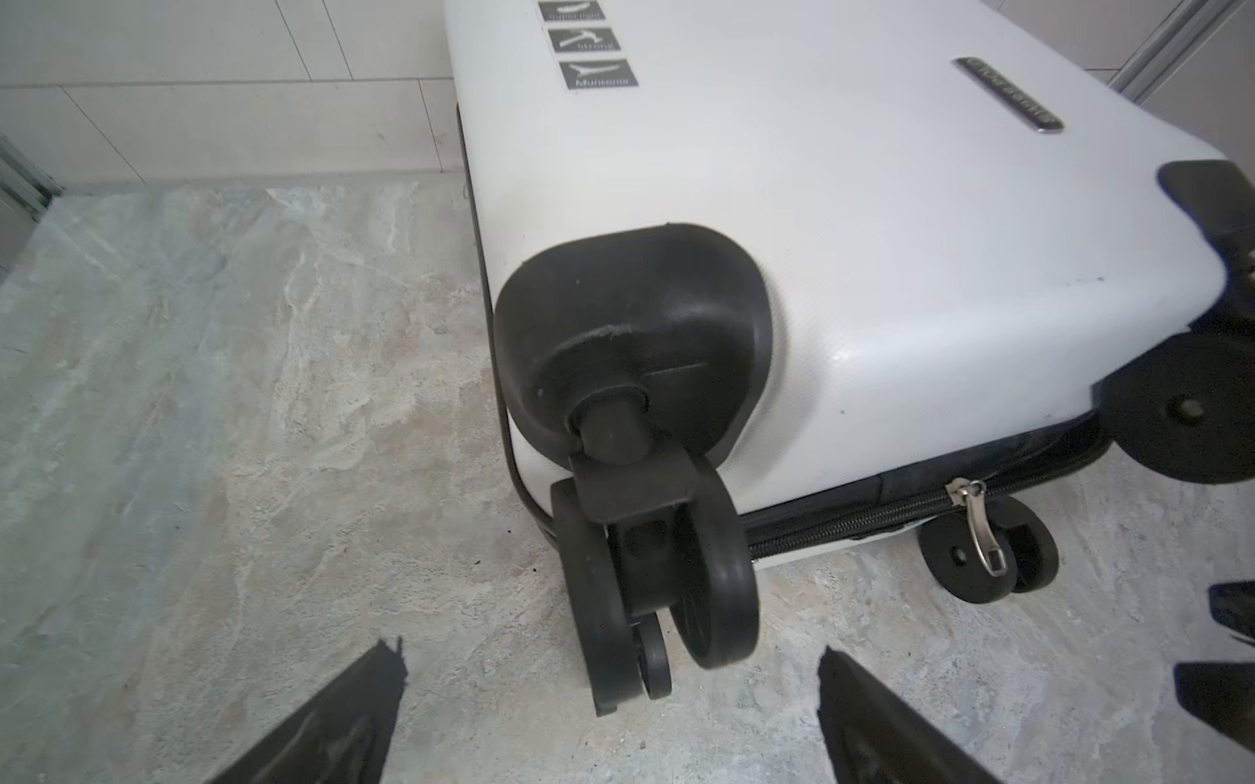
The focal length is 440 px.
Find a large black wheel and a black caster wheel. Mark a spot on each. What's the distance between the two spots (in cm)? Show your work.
Large black wheel: pixel (608, 643), depth: about 10.7 cm
Black caster wheel: pixel (716, 608), depth: about 10.6 cm
Offset across the image: about 2.8 cm
Depth offset = 10.7 - 10.6 = 0.1 cm
Total distance = sqrt(offset across the image^2 + depth offset^2) = sqrt(2.8^2 + 0.1^2) = 2.8 cm
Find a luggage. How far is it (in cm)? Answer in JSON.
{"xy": [856, 259], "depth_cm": 13.2}
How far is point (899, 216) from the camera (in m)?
0.142
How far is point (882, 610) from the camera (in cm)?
29.9
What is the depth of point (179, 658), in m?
0.262
